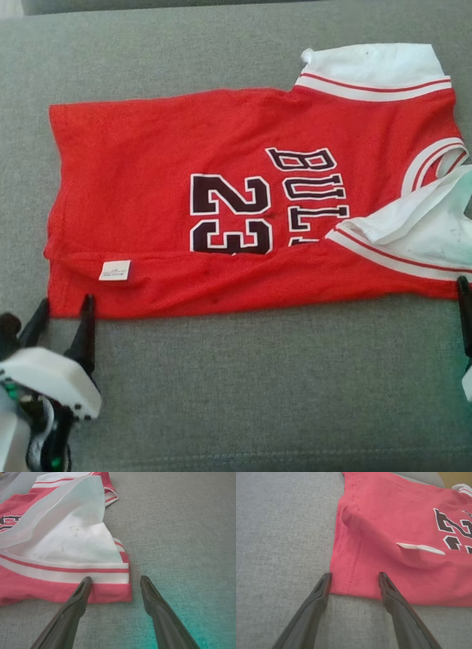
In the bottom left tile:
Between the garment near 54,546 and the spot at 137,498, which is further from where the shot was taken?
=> the spot at 137,498
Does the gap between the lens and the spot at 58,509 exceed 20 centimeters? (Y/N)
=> N
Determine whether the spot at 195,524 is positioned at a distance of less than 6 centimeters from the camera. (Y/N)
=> N
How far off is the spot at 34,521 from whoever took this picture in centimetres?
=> approx. 11.6 centimeters
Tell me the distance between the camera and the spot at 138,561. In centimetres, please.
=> approx. 11.9 centimeters
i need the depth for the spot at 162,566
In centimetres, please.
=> approx. 11.3 centimeters
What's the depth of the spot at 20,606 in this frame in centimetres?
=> approx. 11.0 centimeters
